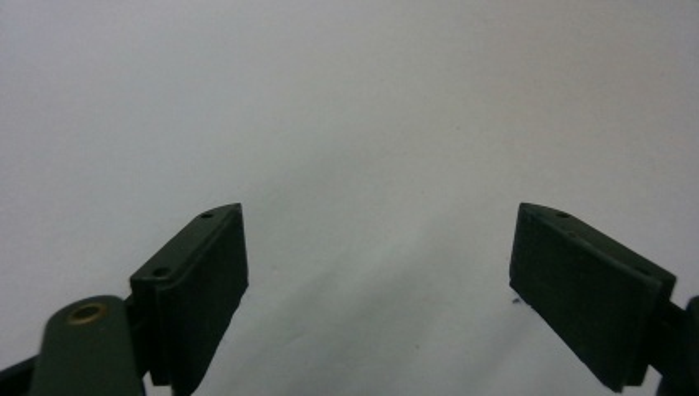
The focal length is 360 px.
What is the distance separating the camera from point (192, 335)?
0.071m

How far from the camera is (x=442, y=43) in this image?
215 millimetres

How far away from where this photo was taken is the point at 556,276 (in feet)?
0.267

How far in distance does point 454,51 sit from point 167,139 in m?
0.167

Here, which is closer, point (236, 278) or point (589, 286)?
point (589, 286)

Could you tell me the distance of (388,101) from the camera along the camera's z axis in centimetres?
19.2

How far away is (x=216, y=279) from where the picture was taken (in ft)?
0.267

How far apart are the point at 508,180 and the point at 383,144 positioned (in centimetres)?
6.1

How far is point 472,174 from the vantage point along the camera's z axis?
0.168 m

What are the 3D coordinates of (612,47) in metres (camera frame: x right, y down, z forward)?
(0.158, -0.091, 0.213)

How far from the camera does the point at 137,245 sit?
0.150 meters

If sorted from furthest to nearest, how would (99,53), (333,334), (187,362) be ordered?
(99,53)
(333,334)
(187,362)

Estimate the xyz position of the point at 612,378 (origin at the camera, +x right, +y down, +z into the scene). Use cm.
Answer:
(5.2, 3.6, 7.0)

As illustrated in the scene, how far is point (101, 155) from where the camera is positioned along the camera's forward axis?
174mm

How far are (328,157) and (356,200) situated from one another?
0.027 m

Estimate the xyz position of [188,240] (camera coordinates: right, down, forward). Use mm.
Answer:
(-35, 9, 79)

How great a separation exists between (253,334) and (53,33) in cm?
23.6

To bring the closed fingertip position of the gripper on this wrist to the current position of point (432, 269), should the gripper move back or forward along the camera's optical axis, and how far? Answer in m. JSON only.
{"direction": "forward", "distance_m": 0.030}

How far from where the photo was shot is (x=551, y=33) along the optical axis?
21.9 centimetres

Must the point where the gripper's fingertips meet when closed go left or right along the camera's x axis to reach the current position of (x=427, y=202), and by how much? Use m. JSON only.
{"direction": "right", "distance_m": 0.025}

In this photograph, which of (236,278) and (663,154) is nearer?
(236,278)

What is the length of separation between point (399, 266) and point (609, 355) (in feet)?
0.265

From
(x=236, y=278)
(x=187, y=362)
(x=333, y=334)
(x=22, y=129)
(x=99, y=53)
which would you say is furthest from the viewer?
(x=99, y=53)

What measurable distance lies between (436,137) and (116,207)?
153mm

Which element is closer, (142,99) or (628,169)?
(628,169)

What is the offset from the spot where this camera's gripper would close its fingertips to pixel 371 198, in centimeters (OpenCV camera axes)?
(0.0, -0.7, 4.7)

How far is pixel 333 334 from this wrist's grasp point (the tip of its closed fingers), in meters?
0.049
